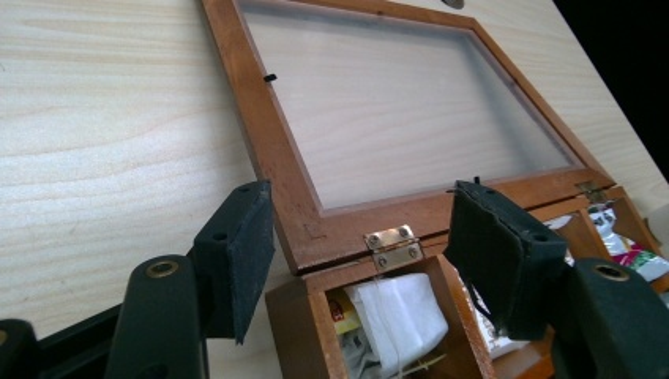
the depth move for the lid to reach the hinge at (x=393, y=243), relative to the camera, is closer
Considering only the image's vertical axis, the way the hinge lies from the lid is down.
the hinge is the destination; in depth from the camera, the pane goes closer
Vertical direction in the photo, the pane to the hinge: down.
